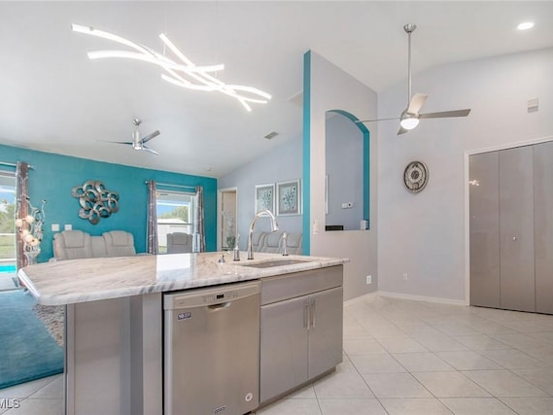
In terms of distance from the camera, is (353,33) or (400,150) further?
(400,150)

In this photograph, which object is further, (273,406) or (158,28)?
(158,28)

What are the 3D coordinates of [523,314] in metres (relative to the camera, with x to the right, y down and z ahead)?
(3.13, 1.36, 3.88)

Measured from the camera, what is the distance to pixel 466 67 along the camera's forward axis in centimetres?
435

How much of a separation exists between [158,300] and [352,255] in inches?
136

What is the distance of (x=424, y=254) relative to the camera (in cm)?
463

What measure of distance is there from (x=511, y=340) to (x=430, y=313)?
0.98 meters

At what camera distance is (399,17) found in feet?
10.7

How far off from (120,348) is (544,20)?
5.00 meters

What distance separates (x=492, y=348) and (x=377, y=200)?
266 centimetres

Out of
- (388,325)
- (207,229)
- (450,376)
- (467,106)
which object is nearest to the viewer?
(450,376)

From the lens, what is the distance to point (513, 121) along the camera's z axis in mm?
4032

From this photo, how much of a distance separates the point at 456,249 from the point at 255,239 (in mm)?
3903

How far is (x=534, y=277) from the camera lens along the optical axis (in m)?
3.91

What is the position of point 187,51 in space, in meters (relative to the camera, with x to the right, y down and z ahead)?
(-1.05, -1.83, 3.38)

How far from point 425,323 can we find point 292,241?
103 inches

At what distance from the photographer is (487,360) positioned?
2.56 metres

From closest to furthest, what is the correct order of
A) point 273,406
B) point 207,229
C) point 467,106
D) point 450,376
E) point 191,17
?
point 273,406
point 450,376
point 191,17
point 467,106
point 207,229

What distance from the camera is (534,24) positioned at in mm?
3404

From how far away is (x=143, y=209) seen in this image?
6.80 m

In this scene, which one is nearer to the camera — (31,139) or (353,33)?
(353,33)

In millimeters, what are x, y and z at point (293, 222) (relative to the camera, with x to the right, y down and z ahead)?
(369, 317, 6391)

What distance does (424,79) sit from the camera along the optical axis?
15.3 feet
